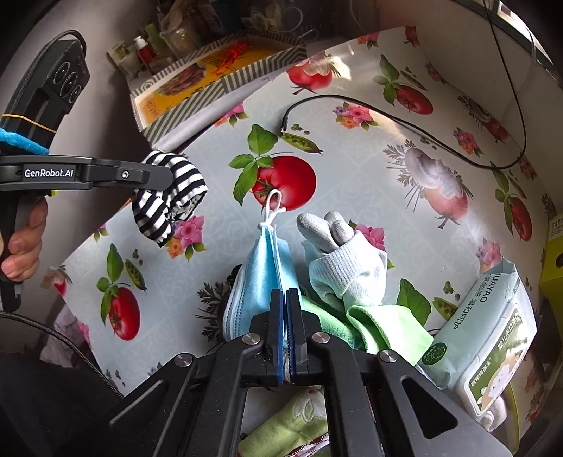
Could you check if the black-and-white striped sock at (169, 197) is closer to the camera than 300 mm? Yep
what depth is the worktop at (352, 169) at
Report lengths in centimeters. 21.4 cm
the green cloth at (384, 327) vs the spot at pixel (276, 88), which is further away The spot at pixel (276, 88)
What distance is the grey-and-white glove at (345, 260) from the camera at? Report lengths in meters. 0.134 m
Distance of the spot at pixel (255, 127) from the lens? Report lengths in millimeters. 250 mm
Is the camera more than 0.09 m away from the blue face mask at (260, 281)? Yep
